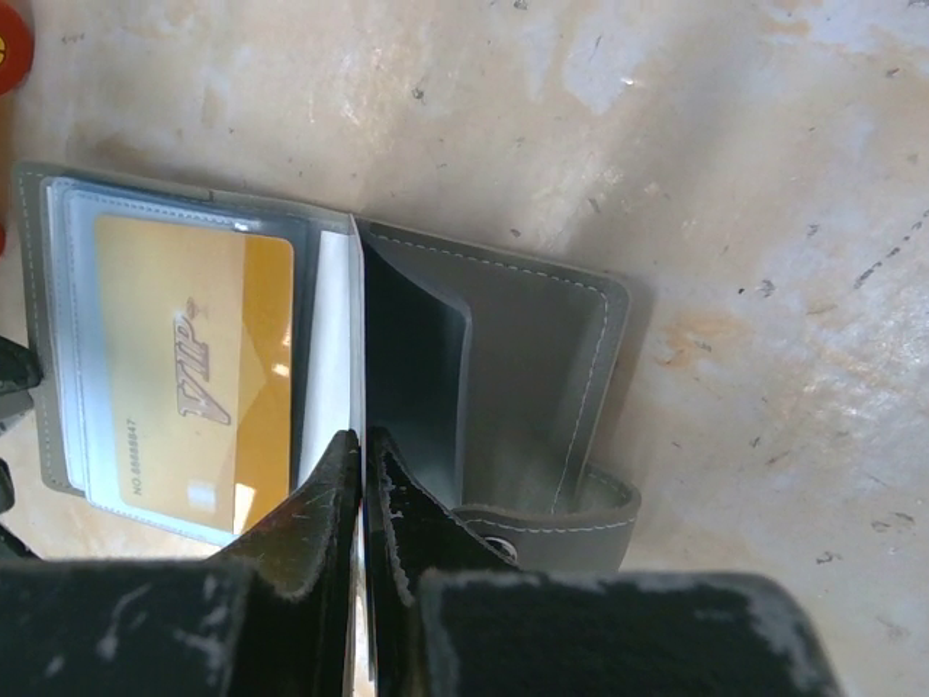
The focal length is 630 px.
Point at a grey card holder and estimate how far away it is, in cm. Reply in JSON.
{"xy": [507, 323], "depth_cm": 13.6}
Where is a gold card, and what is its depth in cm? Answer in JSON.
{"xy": [195, 282], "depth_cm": 15.3}
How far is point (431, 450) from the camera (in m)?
0.148
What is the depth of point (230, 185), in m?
0.162
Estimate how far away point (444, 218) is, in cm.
13.8
